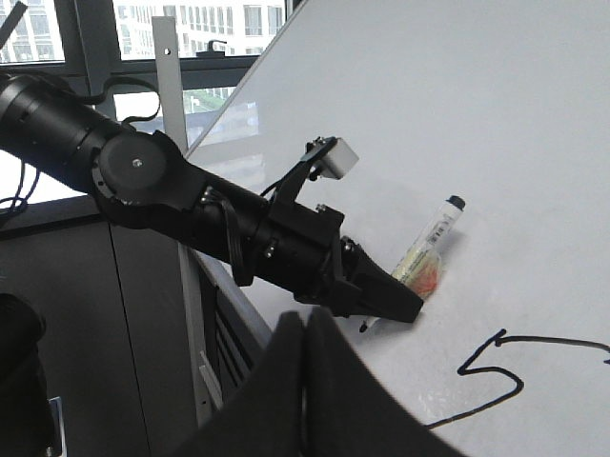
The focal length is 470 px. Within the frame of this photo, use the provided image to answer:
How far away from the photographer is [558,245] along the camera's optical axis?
32.9cm

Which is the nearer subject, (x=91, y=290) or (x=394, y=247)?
(x=394, y=247)

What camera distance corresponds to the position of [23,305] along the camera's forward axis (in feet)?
1.431

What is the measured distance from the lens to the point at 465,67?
1.561 feet

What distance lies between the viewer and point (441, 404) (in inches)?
13.02

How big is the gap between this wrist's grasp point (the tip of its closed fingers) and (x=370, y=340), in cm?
29.1

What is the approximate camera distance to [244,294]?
542mm

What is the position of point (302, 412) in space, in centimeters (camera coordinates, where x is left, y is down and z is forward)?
(0.1, 3.2, 7.6)

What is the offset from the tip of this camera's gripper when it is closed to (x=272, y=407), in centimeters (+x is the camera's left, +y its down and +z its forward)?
(0.6, -0.3, -4.5)

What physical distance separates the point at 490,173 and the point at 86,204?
691 mm

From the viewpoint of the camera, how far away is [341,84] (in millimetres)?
617

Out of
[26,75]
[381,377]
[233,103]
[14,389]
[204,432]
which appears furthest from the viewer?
[233,103]

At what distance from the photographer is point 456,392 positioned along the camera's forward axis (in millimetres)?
328

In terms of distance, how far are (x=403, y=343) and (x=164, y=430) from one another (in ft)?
3.416

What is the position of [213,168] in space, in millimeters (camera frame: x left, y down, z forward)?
(156, -82, 761)

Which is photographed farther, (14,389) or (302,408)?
(14,389)

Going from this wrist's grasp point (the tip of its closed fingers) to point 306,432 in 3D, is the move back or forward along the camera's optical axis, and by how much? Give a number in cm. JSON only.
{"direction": "back", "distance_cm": 3.9}

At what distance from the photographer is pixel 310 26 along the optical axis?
2.526 ft

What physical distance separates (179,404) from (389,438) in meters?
1.258

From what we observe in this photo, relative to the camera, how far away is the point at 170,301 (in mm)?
1048

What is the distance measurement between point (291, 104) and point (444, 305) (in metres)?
0.420

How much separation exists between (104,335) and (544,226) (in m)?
0.924

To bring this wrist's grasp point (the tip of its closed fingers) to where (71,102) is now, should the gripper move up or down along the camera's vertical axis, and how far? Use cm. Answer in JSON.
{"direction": "up", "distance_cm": 10.9}

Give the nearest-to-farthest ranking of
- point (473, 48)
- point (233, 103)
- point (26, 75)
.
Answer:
point (26, 75) → point (473, 48) → point (233, 103)

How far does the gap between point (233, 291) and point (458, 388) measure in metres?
0.300

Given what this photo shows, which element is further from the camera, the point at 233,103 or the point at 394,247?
the point at 233,103

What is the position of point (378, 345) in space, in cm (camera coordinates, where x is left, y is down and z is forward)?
(-5.8, 10.5, 38.7)
